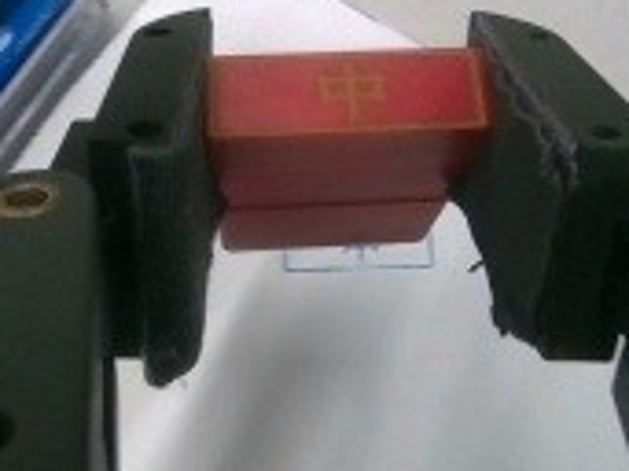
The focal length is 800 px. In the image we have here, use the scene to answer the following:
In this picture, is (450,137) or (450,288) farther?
(450,288)

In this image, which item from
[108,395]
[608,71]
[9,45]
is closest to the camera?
[108,395]

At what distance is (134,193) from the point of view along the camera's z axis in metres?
0.080

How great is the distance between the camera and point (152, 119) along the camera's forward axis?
83 mm

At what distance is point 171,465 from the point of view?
14.4 cm

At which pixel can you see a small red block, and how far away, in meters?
(343,145), 0.099 meters

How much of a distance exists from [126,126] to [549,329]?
2.01 inches

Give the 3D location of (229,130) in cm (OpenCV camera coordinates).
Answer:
(-1.0, -1.3, 9.5)

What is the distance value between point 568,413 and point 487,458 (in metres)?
0.018

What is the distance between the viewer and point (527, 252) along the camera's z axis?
0.090m

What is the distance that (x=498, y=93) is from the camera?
9.8 centimetres

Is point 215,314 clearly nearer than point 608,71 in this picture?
Yes

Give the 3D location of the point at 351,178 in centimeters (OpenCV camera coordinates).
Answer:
(0.5, -0.8, 10.7)

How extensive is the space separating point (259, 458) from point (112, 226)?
0.077 meters

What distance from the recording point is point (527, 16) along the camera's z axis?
0.184m

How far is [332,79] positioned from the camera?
99 millimetres

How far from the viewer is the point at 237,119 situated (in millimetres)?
96

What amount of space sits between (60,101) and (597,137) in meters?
0.113
